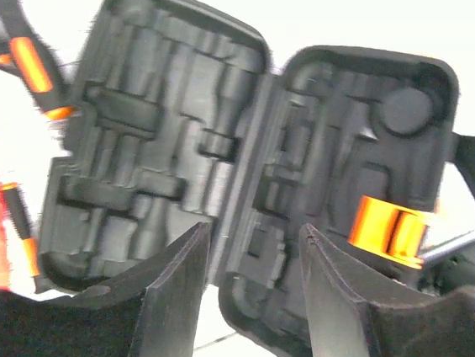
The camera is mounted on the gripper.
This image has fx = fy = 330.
Q1. Looking down the gripper's axis, how far ahead of the tips is the screwdriver at (37, 66)? No need to be exact. Don't use digits.
A1. fourteen centimetres

Q2. How far off is the case at (188, 135) from the hand's fingertips? No need to be exact. Don't use digits.
A2. fifteen centimetres

Q3. do i go right to grab the screwdriver at (37, 66)? True or false?
A3. false

